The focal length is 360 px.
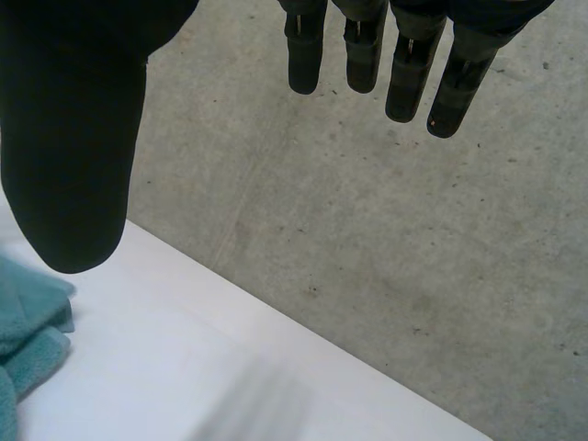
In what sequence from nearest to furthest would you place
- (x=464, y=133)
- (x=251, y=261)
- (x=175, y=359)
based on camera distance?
1. (x=175, y=359)
2. (x=464, y=133)
3. (x=251, y=261)

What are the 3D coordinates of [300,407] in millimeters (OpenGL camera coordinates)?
(14, -262, -496)

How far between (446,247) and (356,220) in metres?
0.161

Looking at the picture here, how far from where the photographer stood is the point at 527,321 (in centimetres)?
61.1

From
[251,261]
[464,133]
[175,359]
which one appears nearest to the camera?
[175,359]

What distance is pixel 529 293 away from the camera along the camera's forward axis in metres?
0.605

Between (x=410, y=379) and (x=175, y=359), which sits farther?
(x=410, y=379)

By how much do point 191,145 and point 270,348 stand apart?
0.429m

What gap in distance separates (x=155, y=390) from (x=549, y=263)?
2.045 feet

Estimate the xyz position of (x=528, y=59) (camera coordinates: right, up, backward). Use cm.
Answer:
(37.7, 25.1, -56.8)

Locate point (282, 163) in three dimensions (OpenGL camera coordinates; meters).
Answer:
(-0.016, 0.104, -0.697)

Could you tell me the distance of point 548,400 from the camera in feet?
2.017

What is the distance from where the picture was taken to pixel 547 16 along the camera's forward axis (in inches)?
21.86

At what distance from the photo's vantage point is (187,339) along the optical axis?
52.5cm

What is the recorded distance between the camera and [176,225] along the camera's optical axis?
0.774 metres

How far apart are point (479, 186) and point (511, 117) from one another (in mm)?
120

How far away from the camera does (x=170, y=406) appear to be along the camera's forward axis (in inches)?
16.07

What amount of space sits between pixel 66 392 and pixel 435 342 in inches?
22.55

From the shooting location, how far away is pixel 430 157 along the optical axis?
2.047ft

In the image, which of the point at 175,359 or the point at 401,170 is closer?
the point at 175,359

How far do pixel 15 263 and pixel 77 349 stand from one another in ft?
0.599

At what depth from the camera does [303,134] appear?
679mm
